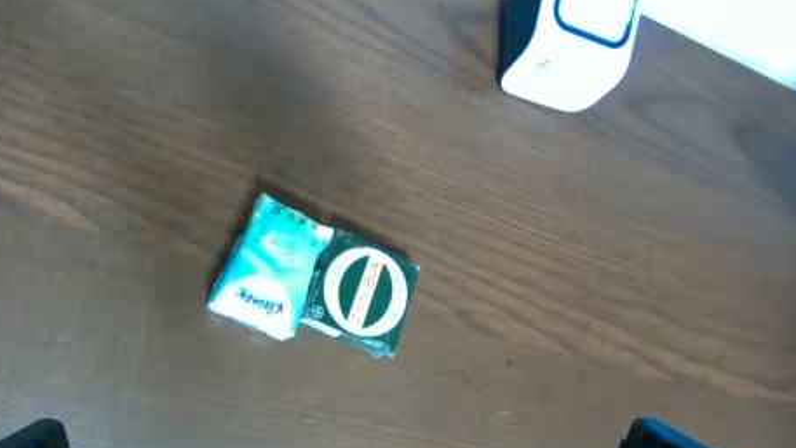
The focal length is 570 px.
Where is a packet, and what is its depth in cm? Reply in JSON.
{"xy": [260, 291], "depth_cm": 32.7}
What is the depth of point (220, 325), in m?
0.345
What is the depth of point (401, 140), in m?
0.421
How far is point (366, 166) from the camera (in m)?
0.406
